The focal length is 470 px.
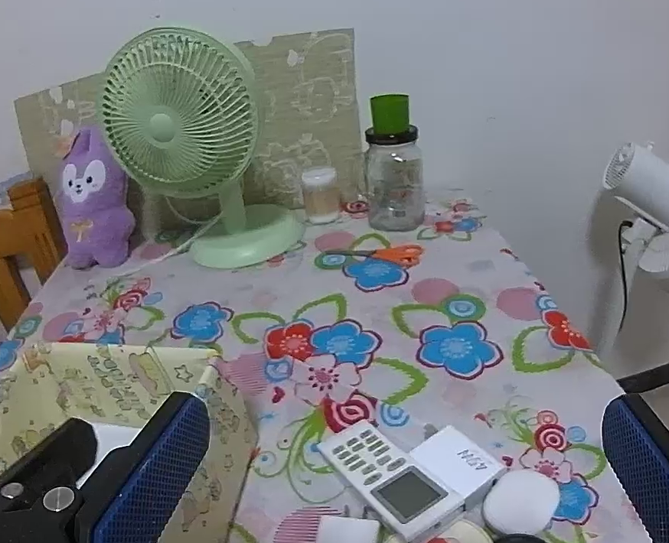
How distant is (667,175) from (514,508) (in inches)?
24.38

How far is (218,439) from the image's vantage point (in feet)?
0.970

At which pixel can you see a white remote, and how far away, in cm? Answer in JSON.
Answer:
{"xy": [391, 485], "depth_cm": 27.8}

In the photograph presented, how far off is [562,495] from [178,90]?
526 millimetres

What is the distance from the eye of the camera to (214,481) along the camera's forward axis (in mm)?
282

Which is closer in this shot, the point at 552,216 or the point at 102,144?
the point at 102,144

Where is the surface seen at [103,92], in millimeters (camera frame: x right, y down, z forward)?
(-290, -212, 499)

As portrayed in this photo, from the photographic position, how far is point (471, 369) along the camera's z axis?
1.326 feet

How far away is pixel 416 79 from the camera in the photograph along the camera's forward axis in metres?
0.689

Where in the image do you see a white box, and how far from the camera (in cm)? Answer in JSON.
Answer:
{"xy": [460, 462], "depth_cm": 29.3}

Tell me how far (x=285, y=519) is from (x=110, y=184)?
559 millimetres

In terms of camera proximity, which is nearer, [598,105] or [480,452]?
[480,452]

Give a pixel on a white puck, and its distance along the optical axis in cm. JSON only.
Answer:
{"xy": [521, 500], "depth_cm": 26.6}

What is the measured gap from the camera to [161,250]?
70.7cm

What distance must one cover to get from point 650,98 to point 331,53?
0.601m

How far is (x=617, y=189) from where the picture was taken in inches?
25.50

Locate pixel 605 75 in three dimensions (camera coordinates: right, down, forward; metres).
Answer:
(0.471, -0.353, 0.682)

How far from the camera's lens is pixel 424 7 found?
0.630m

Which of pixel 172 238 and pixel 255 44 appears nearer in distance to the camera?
pixel 255 44

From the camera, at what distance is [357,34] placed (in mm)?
651
